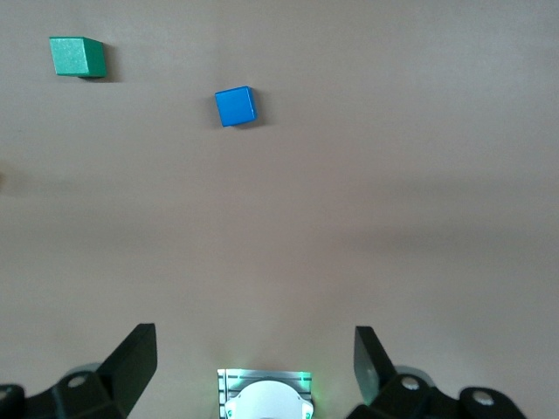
Alignment to the blue block @ (236,102), two components please: lateral and vertical. In centimetres, please. Answer in a sentence. The alignment correction needed for the blue block @ (236,102) in the gripper's frame is 5.2 cm to the left and 17.8 cm up.
How much distance separates the camera from the blue block @ (236,102), in centimetres? Answer in a sentence. The scene depth at the blue block @ (236,102) is 48.9 cm.
